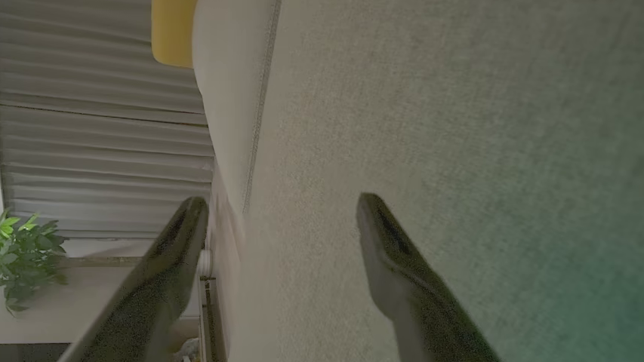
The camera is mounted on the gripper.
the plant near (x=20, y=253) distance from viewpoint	2.8m
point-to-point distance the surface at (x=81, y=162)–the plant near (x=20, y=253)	1.0m
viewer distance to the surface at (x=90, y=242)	3.8m
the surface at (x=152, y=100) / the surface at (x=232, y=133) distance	3.2m
